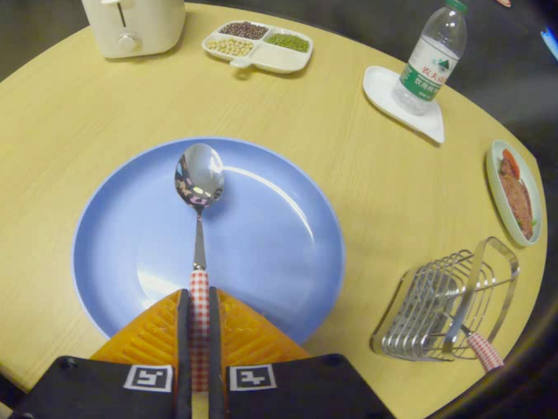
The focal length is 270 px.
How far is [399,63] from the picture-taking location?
1.455 feet

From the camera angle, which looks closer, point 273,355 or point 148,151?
point 273,355

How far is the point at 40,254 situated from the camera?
0.17 meters

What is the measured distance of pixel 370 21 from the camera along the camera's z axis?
1.451 ft

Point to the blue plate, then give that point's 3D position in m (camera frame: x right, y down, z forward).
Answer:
(280, 243), at (0.002, 0.031, 0.218)

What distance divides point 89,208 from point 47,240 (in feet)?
0.24

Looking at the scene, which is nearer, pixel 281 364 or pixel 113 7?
pixel 281 364

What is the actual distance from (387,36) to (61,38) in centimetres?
92.0

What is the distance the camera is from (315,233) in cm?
22.1

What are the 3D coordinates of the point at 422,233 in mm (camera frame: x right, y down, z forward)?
(157, 31, 262)

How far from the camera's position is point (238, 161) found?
0.24 m

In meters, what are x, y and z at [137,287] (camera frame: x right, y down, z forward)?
(-0.102, 0.071, 0.176)

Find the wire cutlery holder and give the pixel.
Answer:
(445, 305)

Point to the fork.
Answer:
(484,351)

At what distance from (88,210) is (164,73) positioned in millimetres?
254

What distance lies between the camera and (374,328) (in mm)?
211

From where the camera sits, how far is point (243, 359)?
84 millimetres

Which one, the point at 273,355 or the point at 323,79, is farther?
the point at 323,79

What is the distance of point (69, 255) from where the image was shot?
0.597ft

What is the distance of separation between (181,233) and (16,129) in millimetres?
302

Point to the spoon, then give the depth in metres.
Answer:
(198, 189), 0.193 metres
